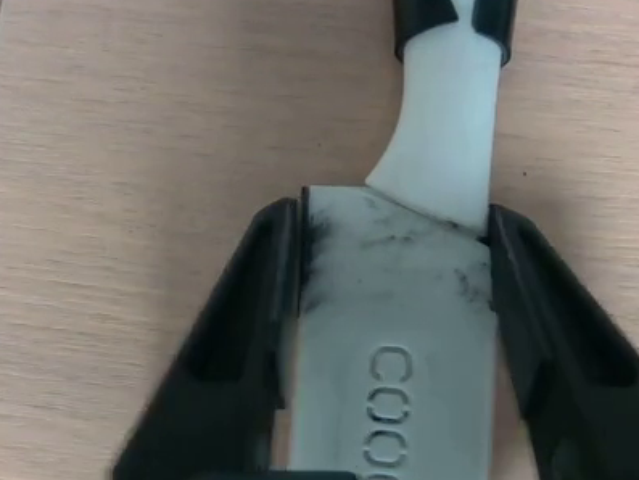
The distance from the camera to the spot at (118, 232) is 125 mm.
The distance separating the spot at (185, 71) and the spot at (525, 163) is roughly 86 mm.
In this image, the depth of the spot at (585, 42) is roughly 126 mm.
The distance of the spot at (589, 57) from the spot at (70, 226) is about 134 mm.
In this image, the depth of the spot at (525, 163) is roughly 122 mm.
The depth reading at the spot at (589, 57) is 125 mm.
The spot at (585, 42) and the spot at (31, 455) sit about 163 mm from each other.
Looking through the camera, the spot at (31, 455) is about 118 mm away.
